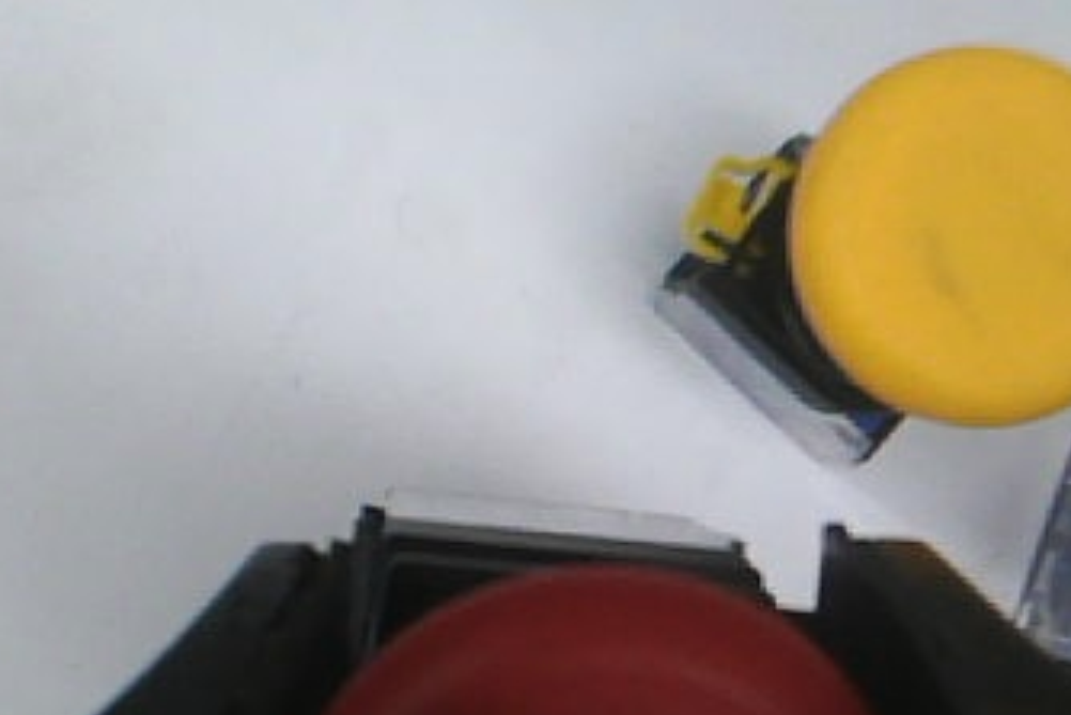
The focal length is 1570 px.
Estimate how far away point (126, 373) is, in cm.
21.4
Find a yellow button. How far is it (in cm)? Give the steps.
Pixel: (979, 219)
Edge pixels: (978, 49), (978, 424)
Size in the image = 424 - 49 = 375 px
Actual size ≈ 3.7 cm
Distance = focal length * actual size / size in the image = 1570 * 3.7 / 375 = 15.5 cm
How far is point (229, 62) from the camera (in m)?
0.22
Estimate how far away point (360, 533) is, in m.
0.14
